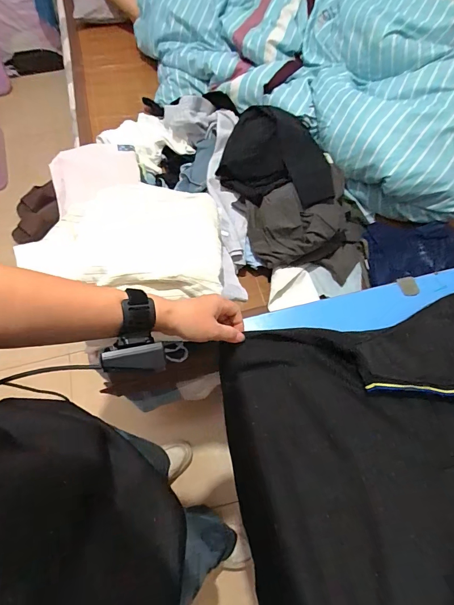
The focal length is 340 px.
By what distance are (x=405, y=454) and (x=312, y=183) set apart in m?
0.653

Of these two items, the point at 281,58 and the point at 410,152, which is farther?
the point at 281,58

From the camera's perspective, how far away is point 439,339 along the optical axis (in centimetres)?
48.6

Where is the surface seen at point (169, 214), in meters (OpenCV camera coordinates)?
(-0.108, -0.167, 0.649)

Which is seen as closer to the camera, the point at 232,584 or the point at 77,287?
the point at 77,287

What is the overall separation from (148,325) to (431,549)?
42.0cm

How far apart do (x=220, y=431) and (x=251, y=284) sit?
59.8cm

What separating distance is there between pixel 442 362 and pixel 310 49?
109.7cm

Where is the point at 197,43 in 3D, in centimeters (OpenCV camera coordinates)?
(-10.5, -91.1, 120.9)

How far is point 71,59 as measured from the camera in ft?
5.028

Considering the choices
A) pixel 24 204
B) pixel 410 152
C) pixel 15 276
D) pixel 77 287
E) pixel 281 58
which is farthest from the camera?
pixel 24 204

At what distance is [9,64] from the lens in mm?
2076

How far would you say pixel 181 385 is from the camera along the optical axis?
2.929ft

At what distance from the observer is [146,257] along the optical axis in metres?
0.637

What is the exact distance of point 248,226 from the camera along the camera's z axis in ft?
3.033

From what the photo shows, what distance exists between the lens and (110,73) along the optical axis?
1.376 m

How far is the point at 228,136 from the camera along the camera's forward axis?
101.1 centimetres

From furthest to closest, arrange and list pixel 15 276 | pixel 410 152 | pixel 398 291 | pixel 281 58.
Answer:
pixel 281 58
pixel 410 152
pixel 398 291
pixel 15 276

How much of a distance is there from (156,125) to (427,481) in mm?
1295

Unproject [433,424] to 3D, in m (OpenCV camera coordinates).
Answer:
(0.266, 0.157, 0.442)

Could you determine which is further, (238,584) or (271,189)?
(238,584)

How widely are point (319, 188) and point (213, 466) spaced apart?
91.7 cm

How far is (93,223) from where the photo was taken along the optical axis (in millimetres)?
628
